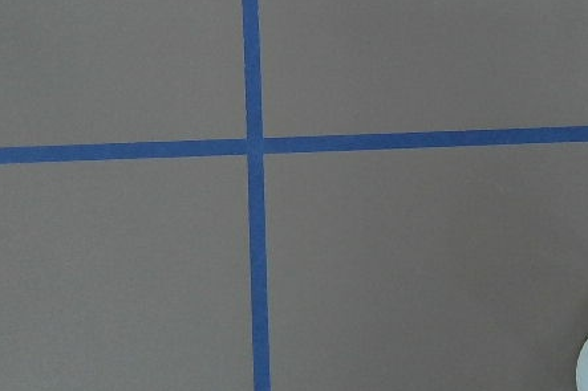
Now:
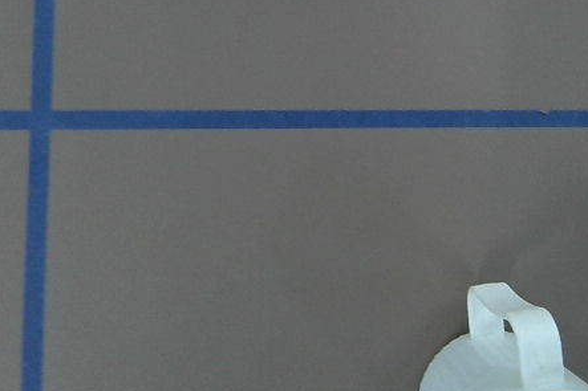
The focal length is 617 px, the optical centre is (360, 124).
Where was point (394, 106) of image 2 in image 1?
[543, 125]
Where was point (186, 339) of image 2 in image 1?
[379, 326]
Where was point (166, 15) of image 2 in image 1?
[351, 56]
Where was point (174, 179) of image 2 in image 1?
[363, 192]
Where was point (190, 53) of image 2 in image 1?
[372, 87]
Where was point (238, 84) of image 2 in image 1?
[412, 111]
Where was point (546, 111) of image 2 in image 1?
out of view
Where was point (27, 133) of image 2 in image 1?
[245, 157]
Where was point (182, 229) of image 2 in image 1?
[372, 234]
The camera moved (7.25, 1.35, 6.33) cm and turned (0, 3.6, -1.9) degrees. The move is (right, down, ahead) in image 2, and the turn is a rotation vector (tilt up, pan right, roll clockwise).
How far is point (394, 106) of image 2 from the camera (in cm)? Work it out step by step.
In image 1: (543, 125)
Lens distortion: small
Corrected for the turn = (543, 125) rotated by (0, -3.6, 1.9) degrees = (501, 130)
Shift in x = 501 - 394 = 107 px
Pixels from centre = 501 - 360 = 141 px
Depth = (focal length × move right - pixels from centre × move ahead) / shift = (617 × 7.25 - 141 × 6.33) / 107 = (4473.25 - 892.53) / 107 = 3580.72 / 107 = 33.5 cm
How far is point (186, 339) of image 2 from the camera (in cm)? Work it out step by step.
In image 1: (379, 326)
Lens distortion: small
Corrected for the turn = (379, 326) rotated by (0, -3.6, 1.9) degrees = (334, 326)
Shift in x = 334 - 186 = 148 px
Pixels from centre = 334 - 360 = -26 px
Depth = (focal length × move right - pixels from centre × move ahead) / shift = (617 × 7.25 - (-26) × 6.33) / 148 = (4473.25 - (-164.58)) / 148 = 4637.83 / 148 = 31.3 cm
